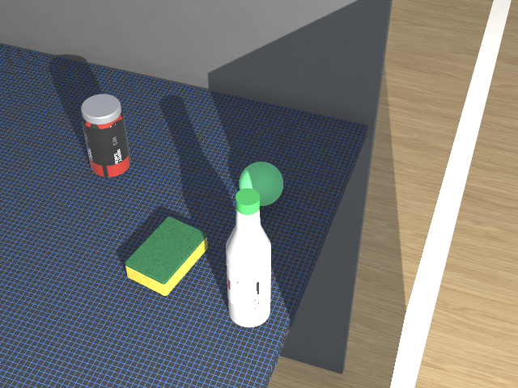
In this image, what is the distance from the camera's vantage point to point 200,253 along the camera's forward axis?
1.237 meters

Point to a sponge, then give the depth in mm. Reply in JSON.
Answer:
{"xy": [167, 255], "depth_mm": 1202}

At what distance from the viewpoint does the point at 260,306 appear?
3.692ft

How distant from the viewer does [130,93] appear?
1.528 m

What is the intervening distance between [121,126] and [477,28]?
216.5cm

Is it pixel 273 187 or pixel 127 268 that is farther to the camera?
pixel 273 187

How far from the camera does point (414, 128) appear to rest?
271.1 centimetres

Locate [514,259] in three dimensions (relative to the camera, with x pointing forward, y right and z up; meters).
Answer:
(2.312, 0.721, -0.184)

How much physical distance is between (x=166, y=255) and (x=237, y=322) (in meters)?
0.149

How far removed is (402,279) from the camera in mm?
2261

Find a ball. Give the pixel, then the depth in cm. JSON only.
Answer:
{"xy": [262, 181], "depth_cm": 127.0}

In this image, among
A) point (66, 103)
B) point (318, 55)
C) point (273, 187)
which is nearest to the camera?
point (273, 187)

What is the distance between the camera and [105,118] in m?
1.277

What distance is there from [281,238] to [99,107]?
1.155ft

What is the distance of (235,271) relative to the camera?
107.2cm

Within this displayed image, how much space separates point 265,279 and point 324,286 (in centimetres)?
75.8

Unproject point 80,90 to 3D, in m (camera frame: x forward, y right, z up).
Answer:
(1.535, -0.334, 0.195)

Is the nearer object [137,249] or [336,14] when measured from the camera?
[137,249]

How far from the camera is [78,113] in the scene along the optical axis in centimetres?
148.6
